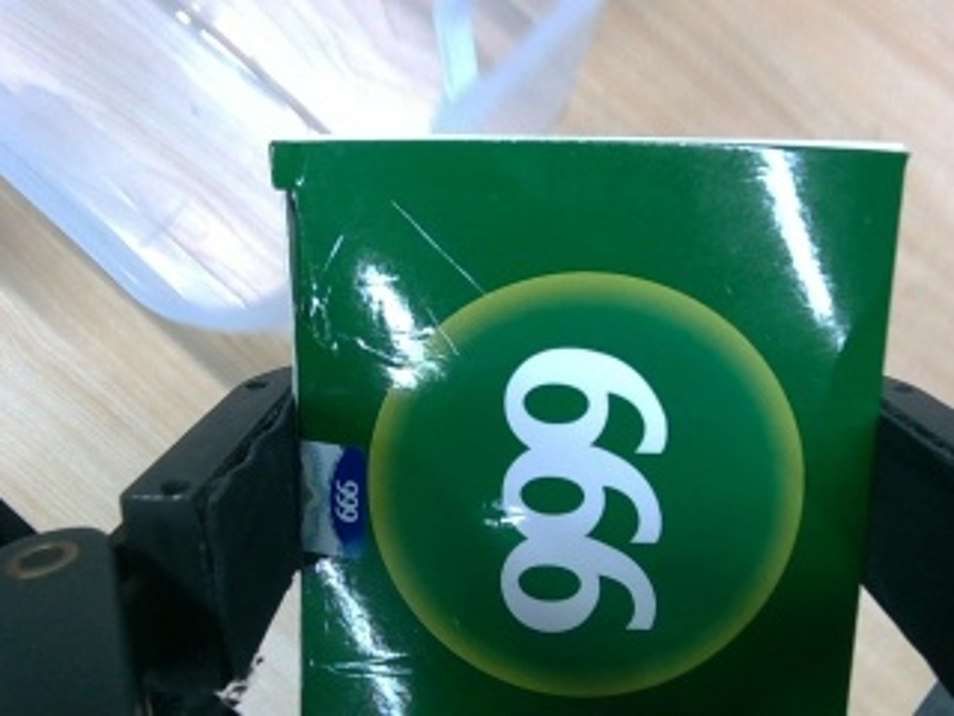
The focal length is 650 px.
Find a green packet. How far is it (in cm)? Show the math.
Location: (591, 305)
Endpoints: (302, 428), (872, 428)
Apparent size = 872 - 302 = 570 px
Physical size ≈ 7.2 cm
Depth = focal length * physical size / apparent size = 650 * 7.2 / 570 = 8.2 cm
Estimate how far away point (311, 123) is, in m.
0.277
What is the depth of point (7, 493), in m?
0.253
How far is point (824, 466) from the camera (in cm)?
8.1
